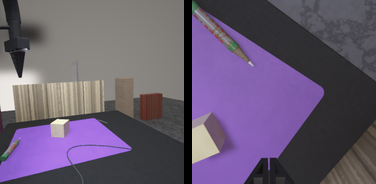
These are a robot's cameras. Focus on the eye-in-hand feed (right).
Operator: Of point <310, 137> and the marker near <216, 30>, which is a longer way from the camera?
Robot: Point <310, 137>
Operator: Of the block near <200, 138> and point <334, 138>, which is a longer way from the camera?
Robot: Point <334, 138>
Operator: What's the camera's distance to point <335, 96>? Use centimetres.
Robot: Approx. 39.9 centimetres
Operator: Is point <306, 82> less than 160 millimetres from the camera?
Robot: Nope
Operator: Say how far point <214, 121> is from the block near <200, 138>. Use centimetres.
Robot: Approx. 4.8 centimetres
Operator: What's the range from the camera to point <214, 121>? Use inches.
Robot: Approx. 14.9 inches
